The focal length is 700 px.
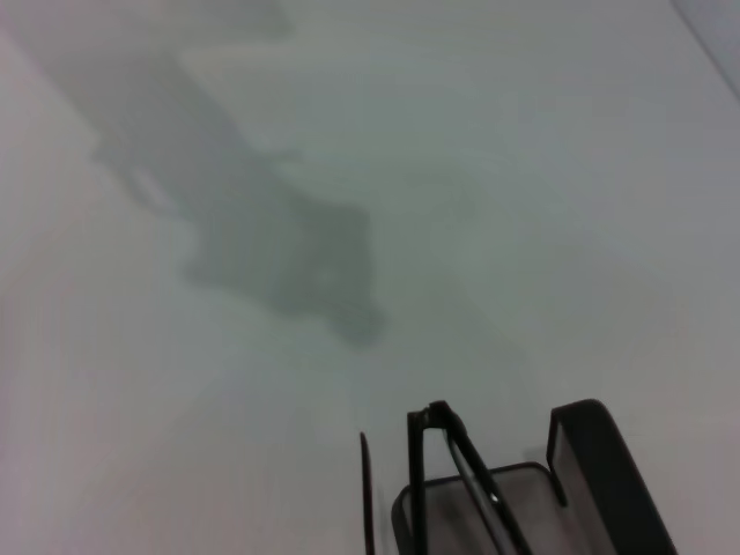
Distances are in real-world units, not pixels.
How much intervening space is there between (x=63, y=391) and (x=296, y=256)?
0.353 ft

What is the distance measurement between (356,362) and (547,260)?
0.398 ft

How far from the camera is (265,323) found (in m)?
0.288

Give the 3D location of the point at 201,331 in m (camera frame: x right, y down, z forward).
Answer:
(-0.070, 0.021, 0.280)

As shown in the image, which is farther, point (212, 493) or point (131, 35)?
point (131, 35)

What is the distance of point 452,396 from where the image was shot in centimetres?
29.5

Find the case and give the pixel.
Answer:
(584, 479)

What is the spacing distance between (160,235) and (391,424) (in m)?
0.127

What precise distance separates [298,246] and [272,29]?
14.5 cm

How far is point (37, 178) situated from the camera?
30.2 cm

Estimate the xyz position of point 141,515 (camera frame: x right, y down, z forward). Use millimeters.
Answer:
(-80, 80, 239)

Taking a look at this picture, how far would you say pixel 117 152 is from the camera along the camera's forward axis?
31.9cm

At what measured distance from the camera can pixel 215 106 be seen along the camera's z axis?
0.347 m

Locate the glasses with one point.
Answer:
(445, 464)

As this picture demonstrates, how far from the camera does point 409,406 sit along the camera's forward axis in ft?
0.936

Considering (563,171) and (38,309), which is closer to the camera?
(38,309)

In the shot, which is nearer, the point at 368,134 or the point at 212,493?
the point at 212,493

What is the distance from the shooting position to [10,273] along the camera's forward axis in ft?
0.910

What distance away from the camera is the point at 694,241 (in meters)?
0.383
